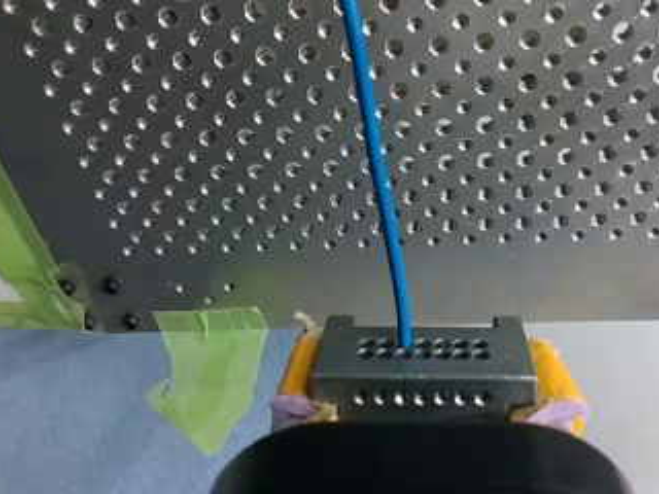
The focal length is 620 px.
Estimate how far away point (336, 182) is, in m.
0.328
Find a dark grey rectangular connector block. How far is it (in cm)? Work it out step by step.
Location: (458, 377)
Edges: (316, 367), (532, 370)
Span in pixels = sqrt((532 - 316)^2 + (370 - 367)^2) = 216 px
True span ≈ 3.9 cm
Distance from the camera = focal length * true span / span in pixels = 620 * 3.9 / 216 = 11.2 cm
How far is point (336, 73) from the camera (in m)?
0.292
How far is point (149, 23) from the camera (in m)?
0.280
